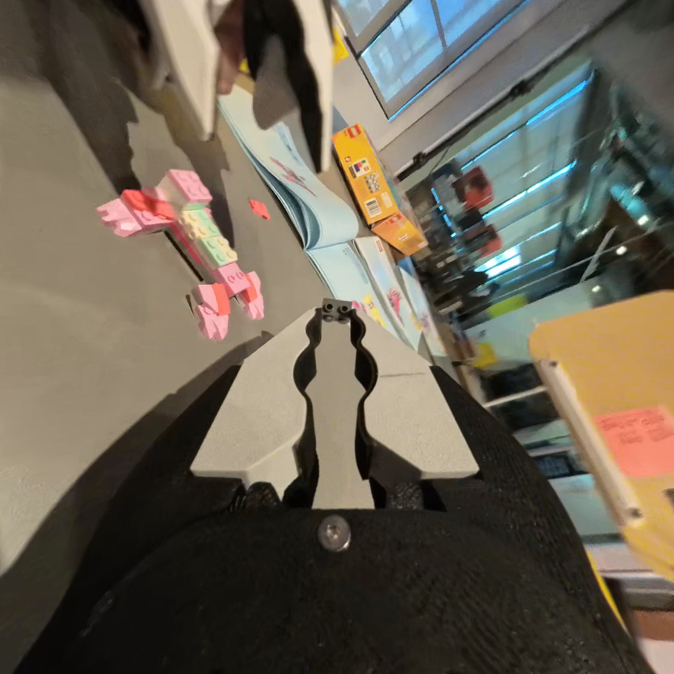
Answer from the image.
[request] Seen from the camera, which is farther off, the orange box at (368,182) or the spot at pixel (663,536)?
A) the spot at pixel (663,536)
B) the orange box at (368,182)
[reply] B
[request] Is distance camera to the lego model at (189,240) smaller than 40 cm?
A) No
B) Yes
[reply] B
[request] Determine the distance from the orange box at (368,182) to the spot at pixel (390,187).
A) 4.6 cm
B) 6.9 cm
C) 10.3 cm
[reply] A
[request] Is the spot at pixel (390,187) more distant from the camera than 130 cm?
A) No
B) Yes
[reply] A
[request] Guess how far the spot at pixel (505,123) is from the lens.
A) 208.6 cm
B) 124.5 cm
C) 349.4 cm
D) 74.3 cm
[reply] C
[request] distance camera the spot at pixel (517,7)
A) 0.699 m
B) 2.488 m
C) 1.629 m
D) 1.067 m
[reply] B
